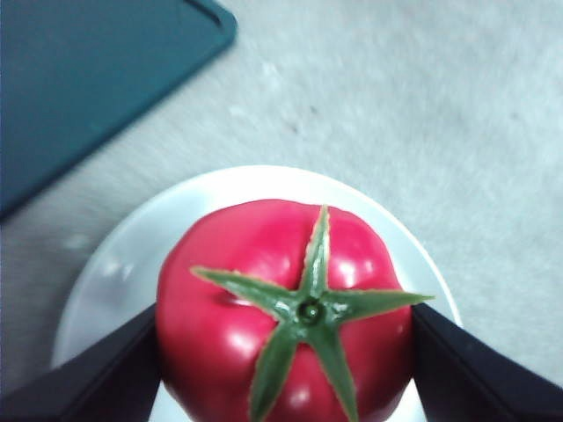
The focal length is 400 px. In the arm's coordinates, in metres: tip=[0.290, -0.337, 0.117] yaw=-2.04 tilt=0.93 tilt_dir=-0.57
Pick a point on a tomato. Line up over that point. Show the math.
Tomato: pixel (335, 364)
Where the gripper would land: (291, 307)
Offset right in the picture ≈ 0.005 m
Offset up in the picture ≈ -0.023 m
Picture right, in the arm's axes = (cos(yaw), sin(yaw)) = (cos(-2.04), sin(-2.04)) = (-0.452, -0.892)
Picture up, in the arm's axes = (-sin(yaw), cos(yaw)) = (0.892, -0.452)
Move = offset right · picture right + offset up · picture up = 0.005 · (-0.452, -0.892) + (-0.023) · (0.892, -0.452) = (-0.023, 0.006) m
New position = tip + move = (0.290, -0.337) + (-0.023, 0.006) = (0.267, -0.331) m
Length of the move = √((-0.023)² + 0.006²) = 0.024 m
Lined up before the move (within 0.02 m)? 0.024 ≥ 0.02, so no
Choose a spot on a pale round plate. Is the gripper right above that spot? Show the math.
Pale round plate: pixel (114, 289)
Where the gripper would land: (291, 307)
Offset right in the picture ≈ -0.075 m
Offset up in the picture ≈ 0.030 m
Picture right, in the arm's axes = (cos(yaw), sin(yaw)) = (cos(-2.04), sin(-2.04)) = (-0.452, -0.892)
Picture up, in the arm's axes = (-sin(yaw), cos(yaw)) = (0.892, -0.452)
Move = offset right · picture right + offset up · picture up = -0.075 · (-0.452, -0.892) + 0.030 · (0.892, -0.452) = (0.061, 0.053) m
New position = tip + move = (0.290, -0.337) + (0.061, 0.053) = (0.351, -0.284) m
Length of the move = √(0.061² + 0.053²) = 0.081 m
Lined up (within 0.02 m)? 0.081 ≥ 0.02, so no
